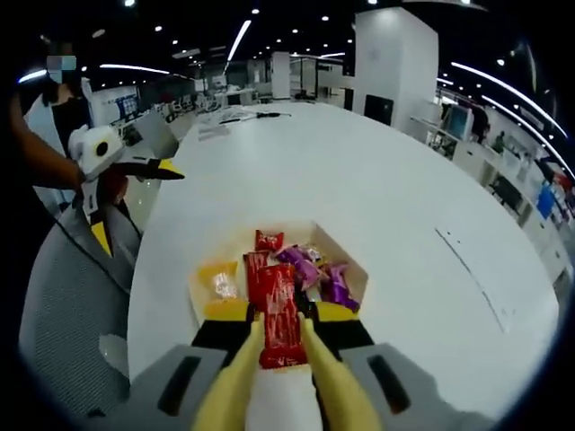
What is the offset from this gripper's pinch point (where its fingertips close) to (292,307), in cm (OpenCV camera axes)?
(-0.5, 1.2, 0.6)

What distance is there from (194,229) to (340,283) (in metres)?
0.261

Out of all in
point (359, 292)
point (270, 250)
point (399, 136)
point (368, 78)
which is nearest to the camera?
point (359, 292)

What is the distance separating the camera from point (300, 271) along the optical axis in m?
0.219

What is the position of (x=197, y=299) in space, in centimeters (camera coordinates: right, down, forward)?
(-10.3, 9.5, 19.3)

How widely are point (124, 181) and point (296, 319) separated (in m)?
0.335

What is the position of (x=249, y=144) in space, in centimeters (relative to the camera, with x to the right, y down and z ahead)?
(-12.4, -27.0, 62.5)

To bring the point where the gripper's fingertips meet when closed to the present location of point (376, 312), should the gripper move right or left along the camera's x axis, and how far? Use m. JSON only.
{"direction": "right", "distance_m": 0.108}

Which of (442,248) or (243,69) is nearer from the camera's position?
(442,248)

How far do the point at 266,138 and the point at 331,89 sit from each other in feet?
17.985

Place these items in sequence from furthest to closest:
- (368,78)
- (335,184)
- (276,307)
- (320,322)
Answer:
(368,78), (335,184), (276,307), (320,322)

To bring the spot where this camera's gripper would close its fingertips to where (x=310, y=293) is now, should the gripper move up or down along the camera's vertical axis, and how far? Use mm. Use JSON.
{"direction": "down", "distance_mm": 36}

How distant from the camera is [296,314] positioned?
0.426ft

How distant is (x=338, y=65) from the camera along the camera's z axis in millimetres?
4021

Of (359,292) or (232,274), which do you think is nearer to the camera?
(359,292)

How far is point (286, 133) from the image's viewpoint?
71.4cm

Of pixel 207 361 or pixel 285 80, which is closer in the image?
pixel 207 361

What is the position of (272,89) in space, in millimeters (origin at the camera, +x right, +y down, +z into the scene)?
(-357, -4075, 4857)

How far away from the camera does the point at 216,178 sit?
1.472ft

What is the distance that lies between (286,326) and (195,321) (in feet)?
0.474

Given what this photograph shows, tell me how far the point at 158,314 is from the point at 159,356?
63 millimetres

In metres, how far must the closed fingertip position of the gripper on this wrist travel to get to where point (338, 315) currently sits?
0.046

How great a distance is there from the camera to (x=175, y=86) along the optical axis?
407.1 centimetres

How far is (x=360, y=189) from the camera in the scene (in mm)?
406

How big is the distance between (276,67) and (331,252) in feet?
20.538

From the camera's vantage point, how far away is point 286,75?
15.107 feet

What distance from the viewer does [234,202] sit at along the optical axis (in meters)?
0.372
